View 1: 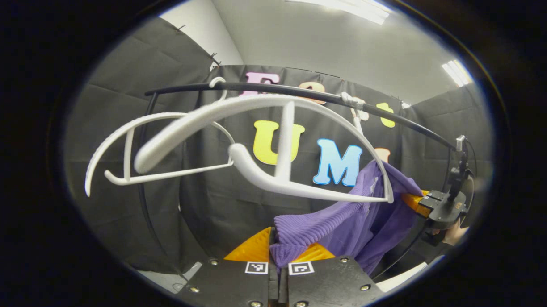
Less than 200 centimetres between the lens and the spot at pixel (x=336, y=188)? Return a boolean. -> true
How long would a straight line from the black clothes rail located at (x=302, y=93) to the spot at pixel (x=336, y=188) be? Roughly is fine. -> about 86 centimetres
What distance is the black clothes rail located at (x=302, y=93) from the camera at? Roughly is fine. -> about 23 centimetres
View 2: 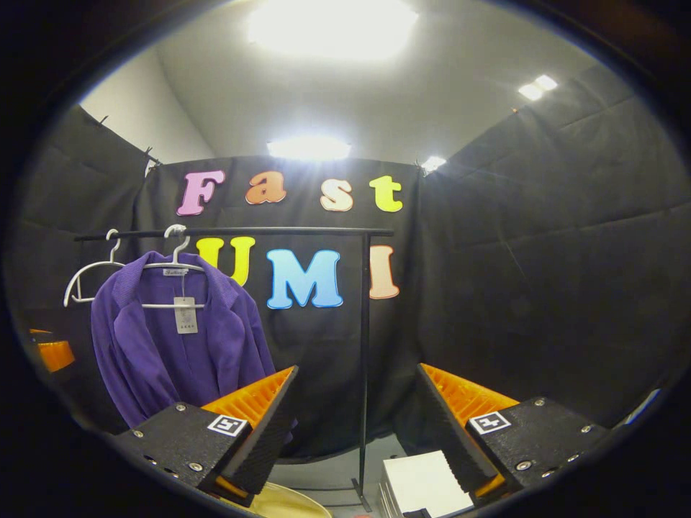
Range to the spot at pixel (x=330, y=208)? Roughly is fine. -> about 118 centimetres
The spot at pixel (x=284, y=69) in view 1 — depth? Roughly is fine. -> about 105 centimetres
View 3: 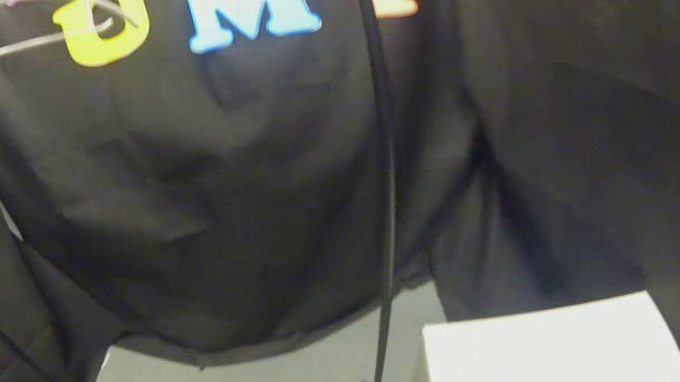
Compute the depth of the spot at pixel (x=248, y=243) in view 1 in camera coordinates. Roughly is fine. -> about 9 centimetres
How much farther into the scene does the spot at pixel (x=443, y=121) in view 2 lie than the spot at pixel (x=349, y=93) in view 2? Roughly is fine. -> about 33 centimetres
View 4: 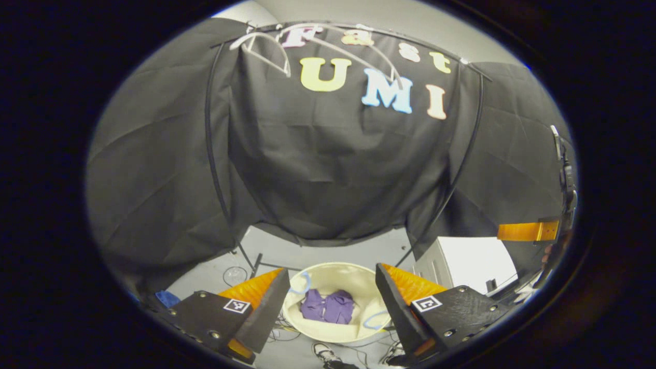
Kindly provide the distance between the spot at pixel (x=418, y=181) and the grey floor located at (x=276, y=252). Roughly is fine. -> about 123 centimetres
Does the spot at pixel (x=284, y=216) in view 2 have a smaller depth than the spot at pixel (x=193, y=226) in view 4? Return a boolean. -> false
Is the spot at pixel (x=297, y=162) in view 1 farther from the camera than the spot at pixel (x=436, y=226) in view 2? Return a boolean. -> false
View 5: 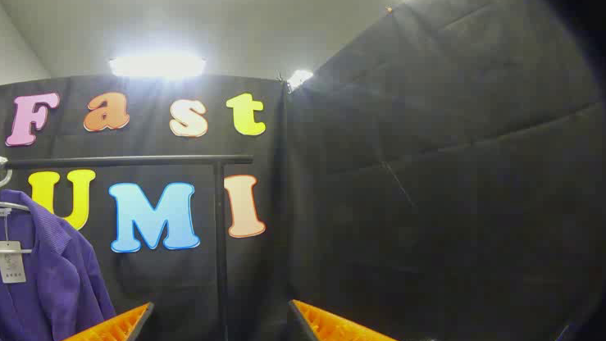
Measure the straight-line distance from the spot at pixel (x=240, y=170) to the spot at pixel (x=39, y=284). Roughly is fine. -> about 92 centimetres
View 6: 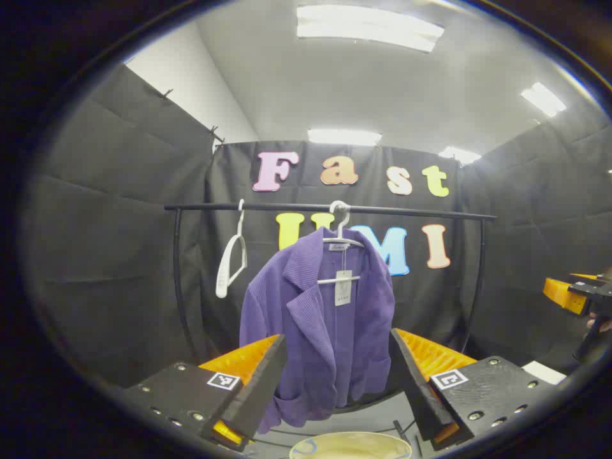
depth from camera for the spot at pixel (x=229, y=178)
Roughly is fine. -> about 131 centimetres
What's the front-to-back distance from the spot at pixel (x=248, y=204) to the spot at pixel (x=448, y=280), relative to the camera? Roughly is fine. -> about 50 centimetres
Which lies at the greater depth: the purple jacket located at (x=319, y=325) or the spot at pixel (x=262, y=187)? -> the spot at pixel (x=262, y=187)
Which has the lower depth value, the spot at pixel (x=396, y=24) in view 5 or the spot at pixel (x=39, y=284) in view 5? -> the spot at pixel (x=39, y=284) in view 5
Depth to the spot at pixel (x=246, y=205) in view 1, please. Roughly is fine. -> about 82 centimetres
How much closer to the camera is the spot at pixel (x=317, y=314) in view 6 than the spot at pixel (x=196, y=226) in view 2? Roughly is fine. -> 72 centimetres
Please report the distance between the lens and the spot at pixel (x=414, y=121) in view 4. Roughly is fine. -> about 98 centimetres
